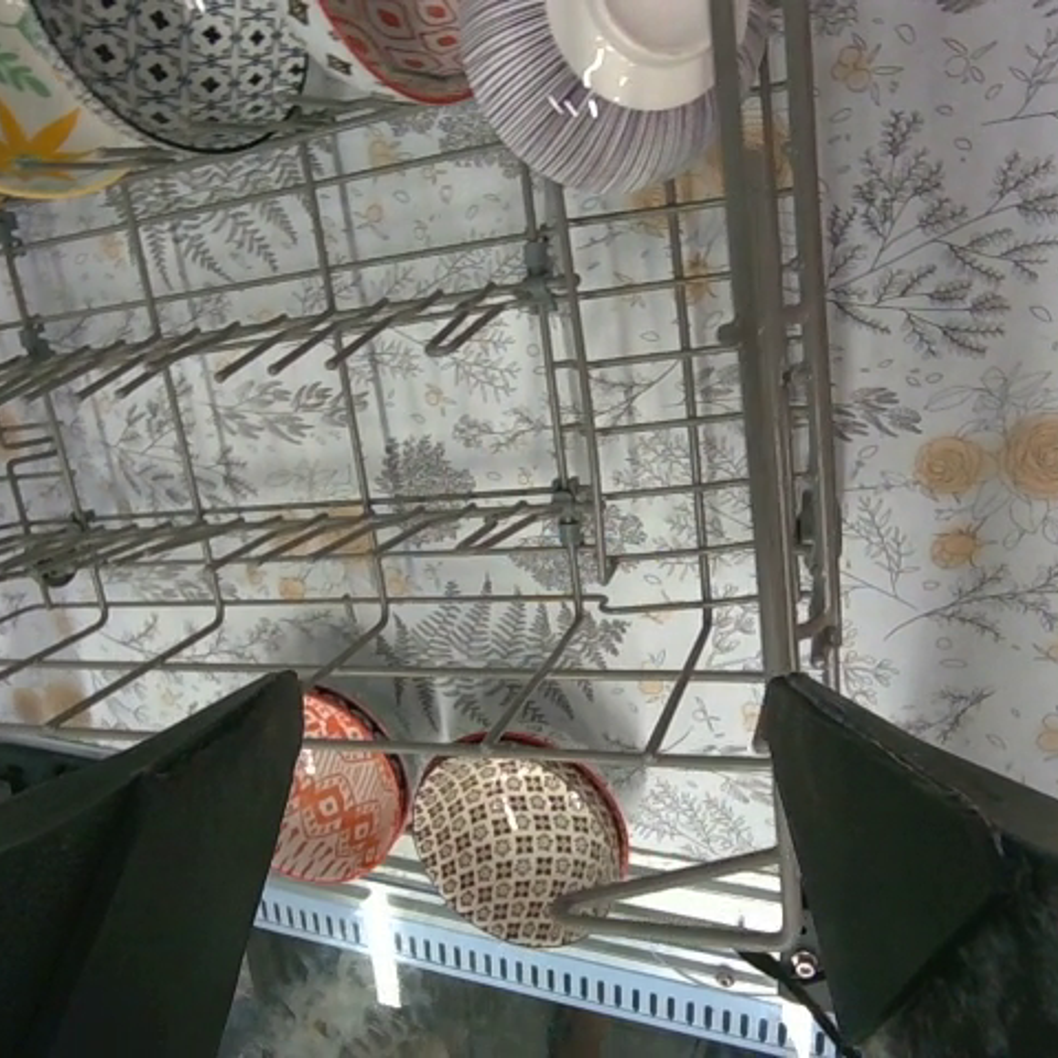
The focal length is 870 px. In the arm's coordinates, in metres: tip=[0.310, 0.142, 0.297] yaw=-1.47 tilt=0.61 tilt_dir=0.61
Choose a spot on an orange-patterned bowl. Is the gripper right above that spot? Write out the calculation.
Orange-patterned bowl: at (347, 810)
Spot straight below the gripper: (733, 378)
Gap right in the picture ≈ -0.196 m
Gap up in the picture ≈ -0.252 m
Picture right, in the arm's axes = (cos(yaw), sin(yaw)) = (cos(-1.47), sin(-1.47)) = (0.101, -0.995)
Picture up, in the arm's axes = (-sin(yaw), cos(yaw)) = (0.995, 0.101)
Move = gap right × picture right + gap up × picture up = -0.196 × (0.101, -0.995) + (-0.252) × (0.995, 0.101) = (-0.271, 0.170) m
New position = tip + move = (0.310, 0.142) + (-0.271, 0.170) = (0.039, 0.312) m
Distance to move = √((-0.271)² + 0.170²) = 0.320 m
Lined up (within 0.02 m)? 0.320 ≥ 0.02, so no
